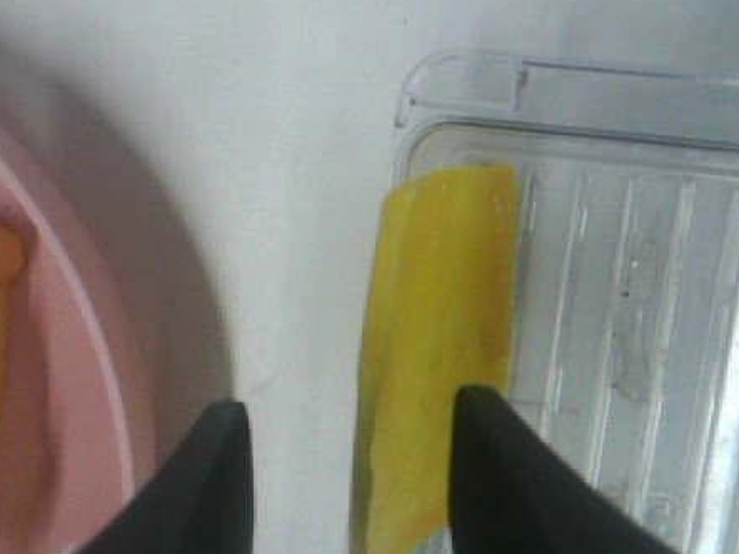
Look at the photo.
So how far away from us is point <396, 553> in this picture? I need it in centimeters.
15.7 cm

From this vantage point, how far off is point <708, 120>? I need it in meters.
0.184 m

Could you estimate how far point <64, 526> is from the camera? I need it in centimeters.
21.2 cm

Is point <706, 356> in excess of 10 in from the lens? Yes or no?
No

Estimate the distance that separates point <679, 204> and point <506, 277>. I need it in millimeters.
41 mm

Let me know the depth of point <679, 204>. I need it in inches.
7.4 in

